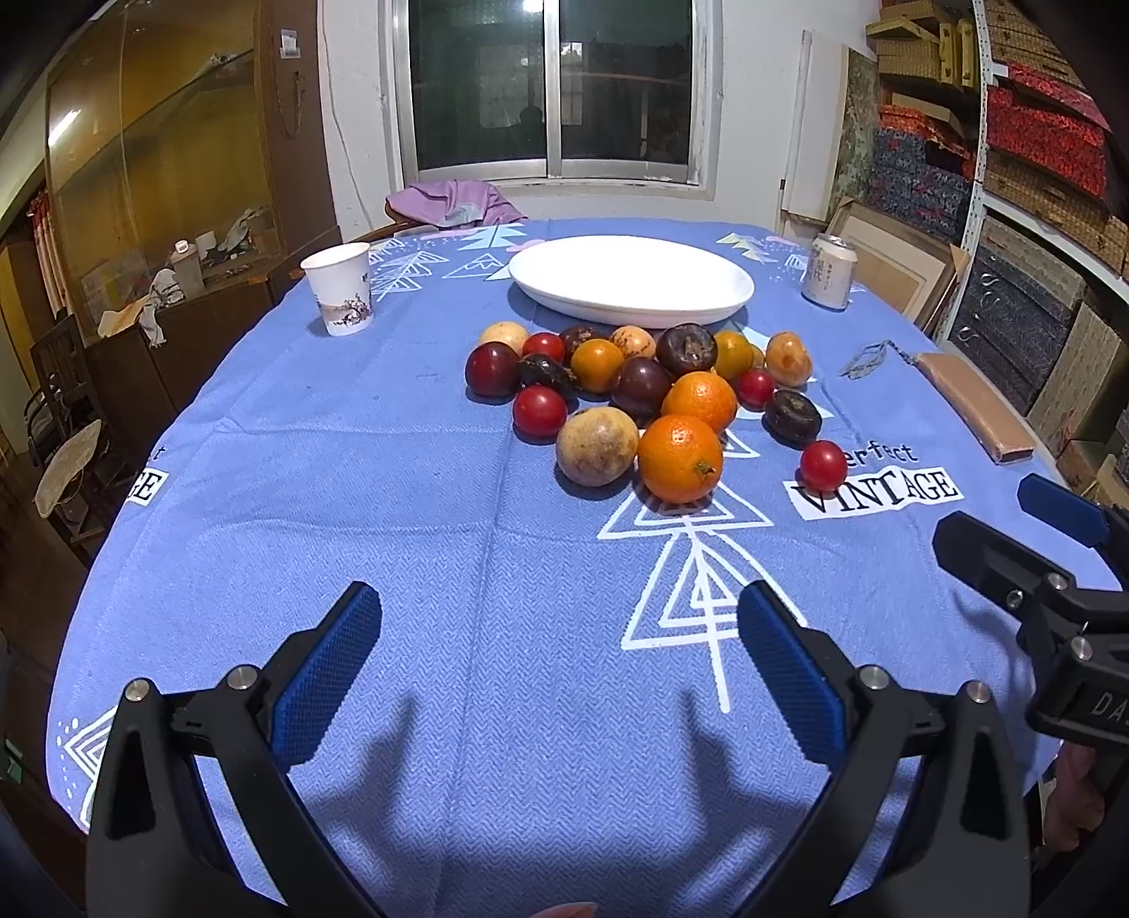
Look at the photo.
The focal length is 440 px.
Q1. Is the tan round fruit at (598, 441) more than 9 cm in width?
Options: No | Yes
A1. No

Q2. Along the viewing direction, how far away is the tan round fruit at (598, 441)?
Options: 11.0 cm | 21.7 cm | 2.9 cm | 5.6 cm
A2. 21.7 cm

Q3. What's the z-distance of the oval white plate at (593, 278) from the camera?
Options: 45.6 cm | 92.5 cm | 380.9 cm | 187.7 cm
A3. 45.6 cm

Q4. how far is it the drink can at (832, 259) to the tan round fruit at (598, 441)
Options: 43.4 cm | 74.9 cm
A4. 43.4 cm

